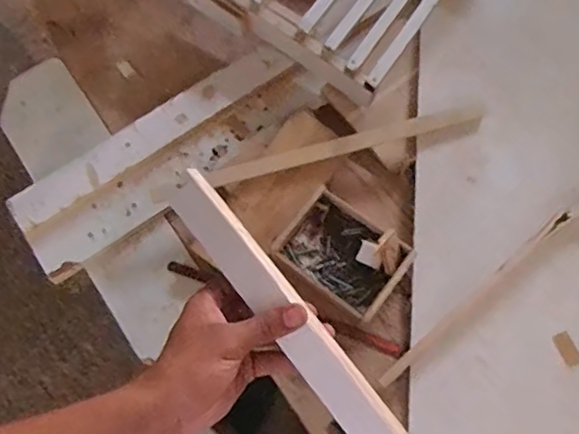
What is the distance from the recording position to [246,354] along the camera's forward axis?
1.324ft

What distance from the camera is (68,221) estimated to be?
69.6 centimetres

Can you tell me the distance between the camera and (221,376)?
396 millimetres

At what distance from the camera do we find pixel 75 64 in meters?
0.80

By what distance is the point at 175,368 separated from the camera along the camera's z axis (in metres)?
0.39

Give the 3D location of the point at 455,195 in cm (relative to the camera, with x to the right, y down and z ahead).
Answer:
(20.7, -2.7, 69.0)

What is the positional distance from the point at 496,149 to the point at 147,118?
17.68 inches

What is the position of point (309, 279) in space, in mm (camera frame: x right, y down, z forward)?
(24, 76, 670)

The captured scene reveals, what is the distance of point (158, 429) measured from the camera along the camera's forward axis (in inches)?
15.16

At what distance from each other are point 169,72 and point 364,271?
0.40m

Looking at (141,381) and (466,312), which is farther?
(466,312)

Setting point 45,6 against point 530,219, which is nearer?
point 530,219

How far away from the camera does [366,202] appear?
2.266ft

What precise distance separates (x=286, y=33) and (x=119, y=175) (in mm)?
279

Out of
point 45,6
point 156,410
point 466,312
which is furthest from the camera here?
point 45,6

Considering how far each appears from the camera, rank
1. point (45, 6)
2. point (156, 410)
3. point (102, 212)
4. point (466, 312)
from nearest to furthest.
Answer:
point (156, 410) < point (466, 312) < point (102, 212) < point (45, 6)

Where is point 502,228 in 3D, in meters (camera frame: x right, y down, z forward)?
(0.258, 0.014, 0.667)

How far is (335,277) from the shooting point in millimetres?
666

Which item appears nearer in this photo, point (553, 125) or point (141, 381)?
point (141, 381)

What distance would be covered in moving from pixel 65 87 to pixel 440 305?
1.944ft

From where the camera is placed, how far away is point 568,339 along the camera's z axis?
2.078ft

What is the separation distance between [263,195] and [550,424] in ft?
1.37

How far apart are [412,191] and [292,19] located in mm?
267
